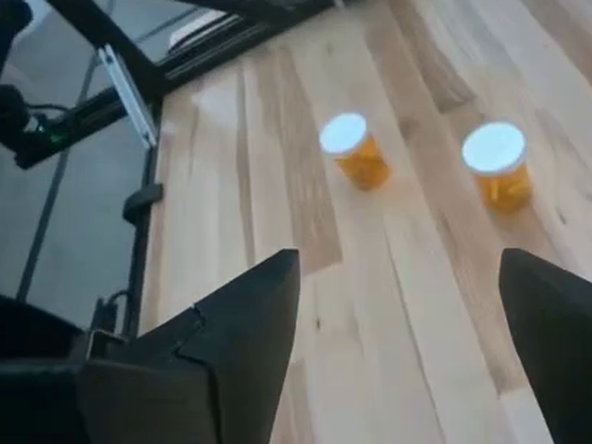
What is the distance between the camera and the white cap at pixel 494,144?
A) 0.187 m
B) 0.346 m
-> B
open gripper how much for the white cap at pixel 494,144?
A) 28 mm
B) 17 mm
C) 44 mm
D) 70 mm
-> C
